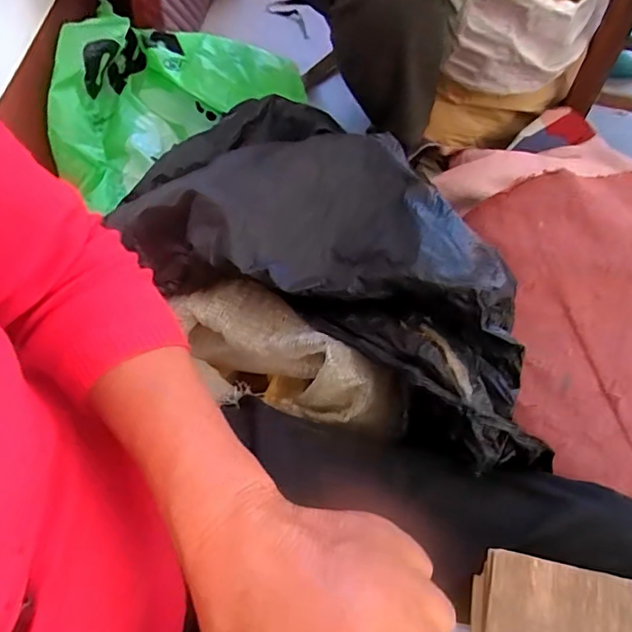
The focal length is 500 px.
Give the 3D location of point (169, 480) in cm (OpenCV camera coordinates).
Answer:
(-6.5, 7.3, 22.3)

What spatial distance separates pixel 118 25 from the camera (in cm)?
83.2

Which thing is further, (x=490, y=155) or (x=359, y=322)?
(x=490, y=155)

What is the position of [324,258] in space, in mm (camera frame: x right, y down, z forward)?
(8, -51, 448)

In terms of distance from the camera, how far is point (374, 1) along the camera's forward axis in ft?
1.753

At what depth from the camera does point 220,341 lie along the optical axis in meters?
0.472

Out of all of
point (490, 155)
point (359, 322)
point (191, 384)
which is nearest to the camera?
point (191, 384)

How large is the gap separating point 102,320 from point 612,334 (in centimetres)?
49.3

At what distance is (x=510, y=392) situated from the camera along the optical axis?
0.381m

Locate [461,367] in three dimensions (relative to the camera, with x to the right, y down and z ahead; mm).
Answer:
(111, 39, 385)

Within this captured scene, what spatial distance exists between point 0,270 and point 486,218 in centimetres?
51.2

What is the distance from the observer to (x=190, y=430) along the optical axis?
24.3 centimetres

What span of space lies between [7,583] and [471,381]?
0.312 metres

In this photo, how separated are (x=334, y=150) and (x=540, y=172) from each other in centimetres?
26.7

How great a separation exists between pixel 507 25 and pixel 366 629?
732 mm

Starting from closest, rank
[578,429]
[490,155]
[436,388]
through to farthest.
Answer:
[436,388] → [578,429] → [490,155]

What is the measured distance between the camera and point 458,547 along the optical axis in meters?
0.366

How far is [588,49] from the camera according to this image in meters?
0.845

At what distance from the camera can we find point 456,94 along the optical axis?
32.45 inches

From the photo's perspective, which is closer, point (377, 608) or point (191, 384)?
point (377, 608)

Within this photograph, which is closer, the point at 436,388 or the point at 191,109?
the point at 436,388

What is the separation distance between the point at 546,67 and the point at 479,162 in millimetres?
225

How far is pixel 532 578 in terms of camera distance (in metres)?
0.309
